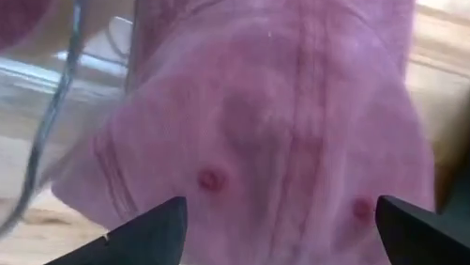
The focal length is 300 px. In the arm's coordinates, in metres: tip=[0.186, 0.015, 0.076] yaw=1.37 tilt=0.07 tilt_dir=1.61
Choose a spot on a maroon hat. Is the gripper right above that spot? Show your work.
Maroon hat: pixel (265, 126)
Where the gripper would land: (277, 174)
Gap right in the image ~ -0.006 m
Gap up in the image ~ 0.021 m
Image right, in the arm's axes = (cos(yaw), sin(yaw)) = (cos(1.37), sin(1.37)) = (0.199, 0.980)
Image up, in the arm's axes = (-sin(yaw), cos(yaw)) = (-0.980, 0.199)
Move = gap right * image right + gap up * image up = -0.006 * (0.199, 0.980) + 0.021 * (-0.980, 0.199) = (-0.022, -0.002) m
Target = tip + move = (0.186, 0.015) + (-0.022, -0.002) = (0.164, 0.013) m
Length of the move = sqrt((-0.022)**2 + (-0.002)**2) = 0.022 m
Lined up (within 0.02 m)? 0.022 >= 0.02, so no
